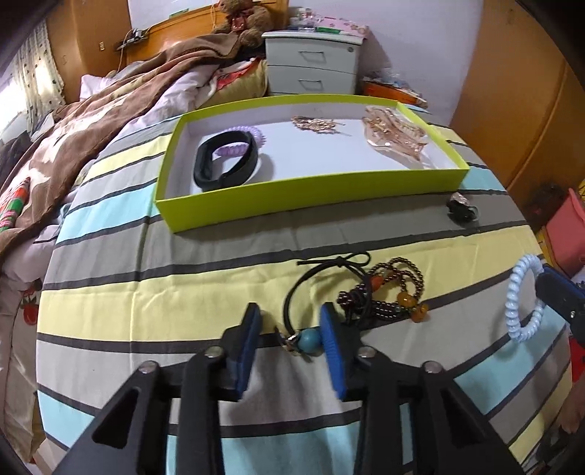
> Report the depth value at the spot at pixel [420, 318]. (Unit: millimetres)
Around 118 mm
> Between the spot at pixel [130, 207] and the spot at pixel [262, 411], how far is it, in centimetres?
Around 19.7 cm
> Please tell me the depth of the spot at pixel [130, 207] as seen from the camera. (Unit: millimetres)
Around 169 mm
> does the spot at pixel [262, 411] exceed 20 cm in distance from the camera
No
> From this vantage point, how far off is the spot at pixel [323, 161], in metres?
Around 0.192 m
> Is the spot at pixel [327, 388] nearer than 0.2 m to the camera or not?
Yes
